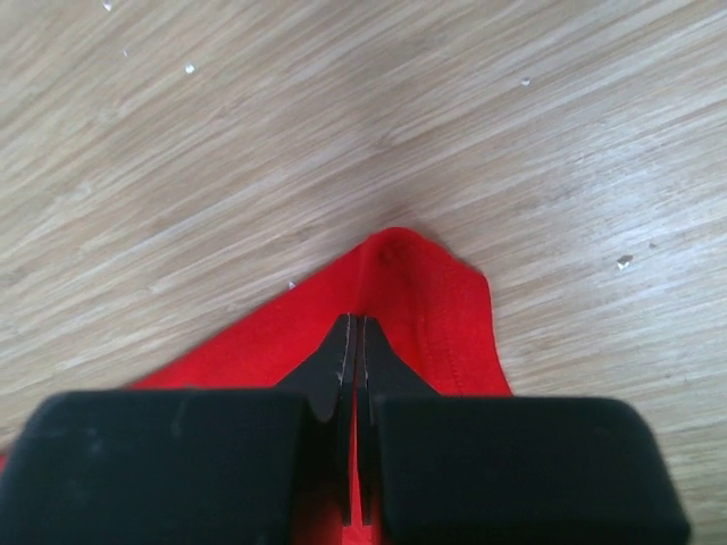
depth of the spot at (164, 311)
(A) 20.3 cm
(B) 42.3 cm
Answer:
A
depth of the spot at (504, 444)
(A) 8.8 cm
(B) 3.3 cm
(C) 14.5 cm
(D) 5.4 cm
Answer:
B
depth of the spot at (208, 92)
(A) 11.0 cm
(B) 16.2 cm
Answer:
B
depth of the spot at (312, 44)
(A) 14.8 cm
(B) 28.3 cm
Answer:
A
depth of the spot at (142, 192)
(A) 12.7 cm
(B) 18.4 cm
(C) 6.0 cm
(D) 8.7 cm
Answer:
B
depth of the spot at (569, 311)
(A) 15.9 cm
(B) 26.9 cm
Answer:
A
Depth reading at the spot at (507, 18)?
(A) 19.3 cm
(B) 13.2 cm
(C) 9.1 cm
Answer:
B
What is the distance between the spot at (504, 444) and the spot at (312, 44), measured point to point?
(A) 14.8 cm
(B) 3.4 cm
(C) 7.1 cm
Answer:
A
